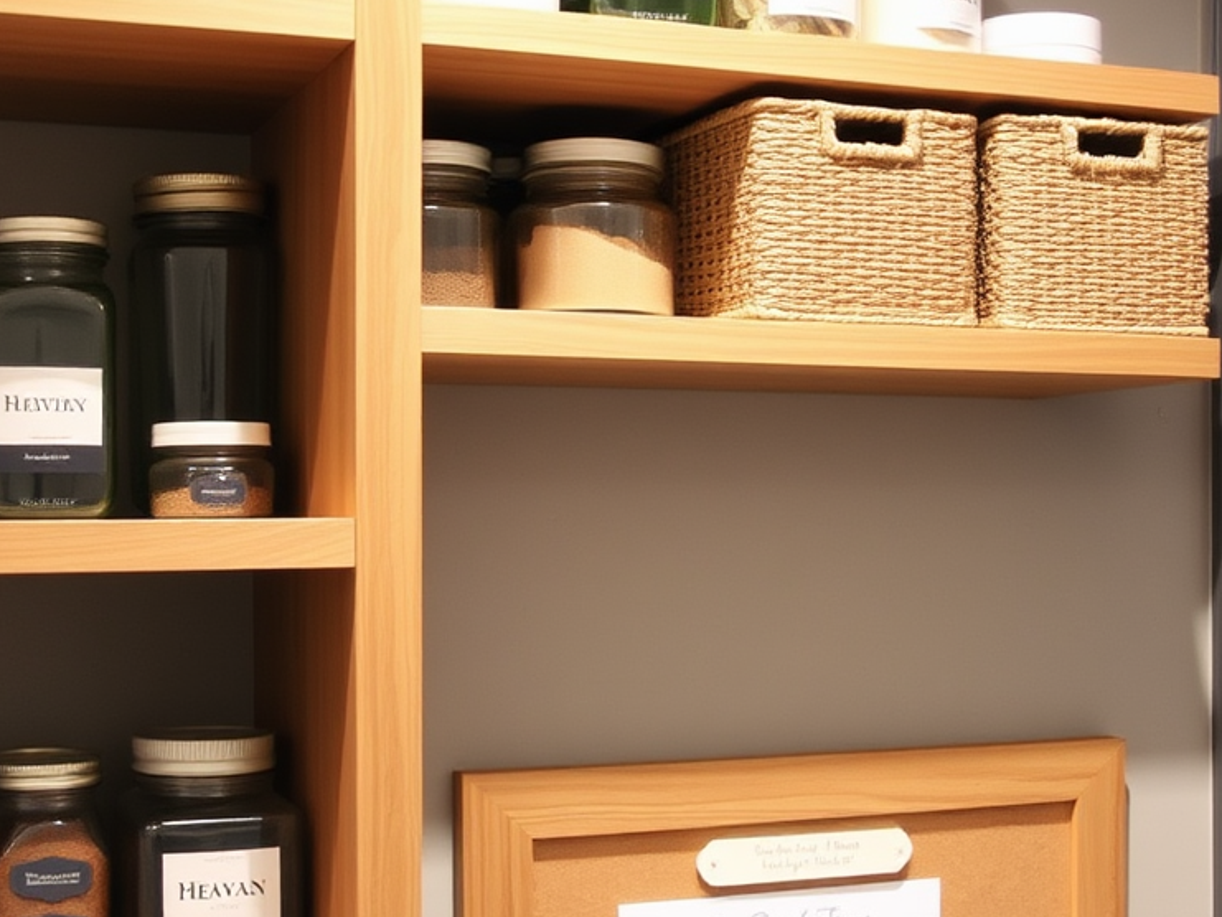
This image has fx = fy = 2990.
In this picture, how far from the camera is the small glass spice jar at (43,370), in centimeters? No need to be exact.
approx. 166 centimeters
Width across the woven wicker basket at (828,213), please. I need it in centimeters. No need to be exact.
approx. 18 centimeters
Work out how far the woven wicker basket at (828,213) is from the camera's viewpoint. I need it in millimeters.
approx. 1774 millimeters
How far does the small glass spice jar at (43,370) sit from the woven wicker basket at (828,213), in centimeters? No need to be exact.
approx. 47 centimeters
